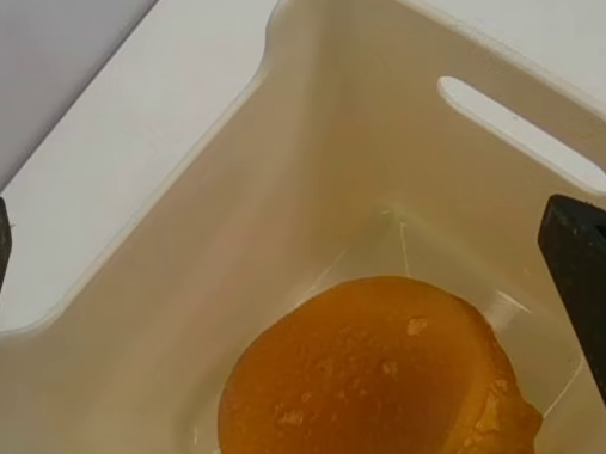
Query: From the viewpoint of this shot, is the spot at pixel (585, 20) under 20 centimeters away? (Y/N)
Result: N
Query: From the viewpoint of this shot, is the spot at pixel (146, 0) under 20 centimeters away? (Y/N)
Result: N
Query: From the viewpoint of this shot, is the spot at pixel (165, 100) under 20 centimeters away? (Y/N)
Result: N
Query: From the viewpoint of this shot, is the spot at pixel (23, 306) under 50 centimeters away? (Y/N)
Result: Y
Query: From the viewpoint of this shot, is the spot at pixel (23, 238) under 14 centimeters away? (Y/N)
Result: N
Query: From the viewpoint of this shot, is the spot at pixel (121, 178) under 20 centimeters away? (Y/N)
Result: N
